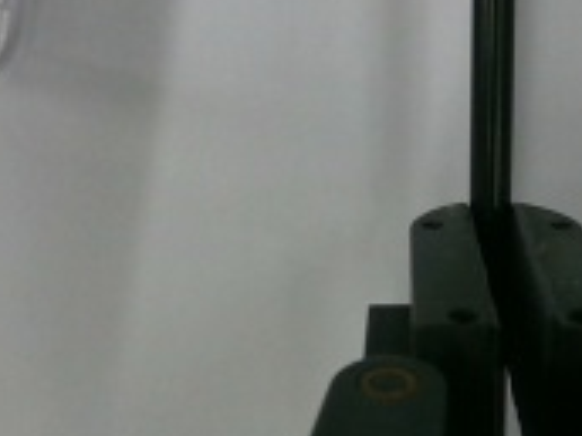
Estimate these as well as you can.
(1) The rod at (495,15): more than 16 cm from the lens or not?
1. No 2. Yes
Solution: 1
(2) How far back from the lens is the spot at (394,268)?
1. 12.5 cm 2. 22.8 cm
Solution: 1
(3) What's the camera depth reading for the spot at (15,123)?
1. 42.0 cm 2. 13.6 cm 3. 23.9 cm
Solution: 2
(4) Which one is less deep in the scene, the spot at (62,272) or the spot at (563,79)?
1. the spot at (563,79) 2. the spot at (62,272)
Solution: 1
